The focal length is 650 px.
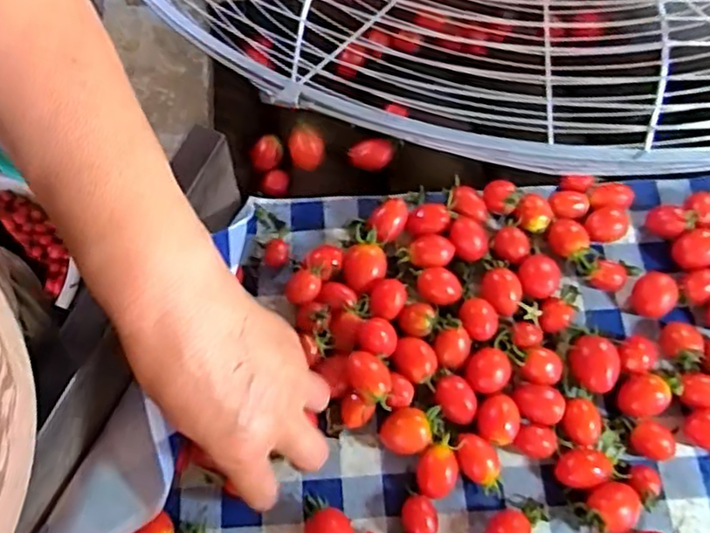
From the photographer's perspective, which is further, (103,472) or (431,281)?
(431,281)

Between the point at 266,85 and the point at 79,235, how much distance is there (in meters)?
0.160

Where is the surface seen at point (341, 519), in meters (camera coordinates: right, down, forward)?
(-0.008, 0.146, 0.377)

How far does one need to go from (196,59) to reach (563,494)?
425 mm

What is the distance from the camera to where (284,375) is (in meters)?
0.320

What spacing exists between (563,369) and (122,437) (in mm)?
277

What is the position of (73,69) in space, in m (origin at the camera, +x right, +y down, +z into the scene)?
(-0.119, -0.084, 0.270)

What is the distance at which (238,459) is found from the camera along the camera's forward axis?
1.027 ft

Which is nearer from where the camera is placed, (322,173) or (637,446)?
(637,446)

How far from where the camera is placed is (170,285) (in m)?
0.281

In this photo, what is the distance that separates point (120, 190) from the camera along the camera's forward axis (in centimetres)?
27.5

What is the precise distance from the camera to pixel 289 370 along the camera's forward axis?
1.057 ft

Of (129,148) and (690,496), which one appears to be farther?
(690,496)

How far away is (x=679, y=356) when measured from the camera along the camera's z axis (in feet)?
1.412

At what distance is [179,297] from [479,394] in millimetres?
215

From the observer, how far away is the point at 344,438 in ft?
1.349

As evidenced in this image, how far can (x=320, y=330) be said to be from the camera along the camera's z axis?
41.6 centimetres

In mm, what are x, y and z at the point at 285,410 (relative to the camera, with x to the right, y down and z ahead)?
(-35, 72, 324)

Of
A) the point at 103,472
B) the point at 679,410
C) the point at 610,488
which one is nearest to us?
the point at 103,472

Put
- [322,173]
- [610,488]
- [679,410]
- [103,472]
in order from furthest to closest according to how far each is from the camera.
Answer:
1. [322,173]
2. [679,410]
3. [610,488]
4. [103,472]

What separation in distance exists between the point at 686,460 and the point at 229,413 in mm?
294

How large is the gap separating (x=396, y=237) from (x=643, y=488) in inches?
8.43

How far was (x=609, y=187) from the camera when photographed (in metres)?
0.478
